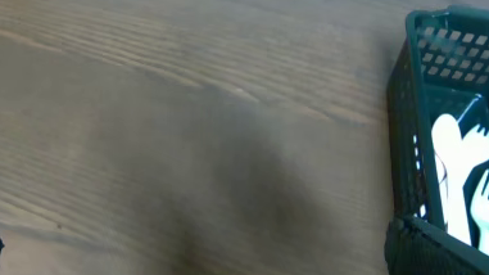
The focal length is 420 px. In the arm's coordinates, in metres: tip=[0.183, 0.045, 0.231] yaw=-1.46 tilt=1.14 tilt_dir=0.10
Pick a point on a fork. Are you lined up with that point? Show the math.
Fork: at (488, 202)
Spot straight below the gripper: below the picture
Error right in the picture ≈ 0.264 m
Error up in the picture ≈ 0.117 m
Picture right, in the arm's axes = (cos(yaw), sin(yaw)) = (cos(-1.46), sin(-1.46)) = (0.111, -0.994)
Picture up, in the arm's axes = (-sin(yaw), cos(yaw)) = (0.994, 0.111)
Move = error right × picture right + error up × picture up = 0.264 × (0.111, -0.994) + 0.117 × (0.994, 0.111) = (0.146, -0.249) m
Goal = tip + move = (0.183, 0.045) + (0.146, -0.249) = (0.329, -0.204) m
Length of the move = √(0.146² + (-0.249)²) = 0.289 m
Lined up (within 0.02 m)? 0.289 ≥ 0.02, so no
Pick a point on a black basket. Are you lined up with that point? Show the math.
Black basket: at (480, 71)
Spot straight below the gripper: below the picture
Error right in the picture ≈ 0.299 m
Error up in the picture ≈ 0.244 m
Picture right, in the arm's axes = (cos(yaw), sin(yaw)) = (cos(-1.46), sin(-1.46)) = (0.111, -0.994)
Picture up, in the arm's axes = (-sin(yaw), cos(yaw)) = (0.994, 0.111)
Move = error right × picture right + error up × picture up = 0.299 × (0.111, -0.994) + 0.244 × (0.994, 0.111) = (0.276, -0.270) m
Goal = tip + move = (0.183, 0.045) + (0.276, -0.270) = (0.459, -0.225) m
Length of the move = √(0.276² + (-0.270)²) = 0.386 m
Lined up (within 0.02 m)? 0.386 ≥ 0.02, so no
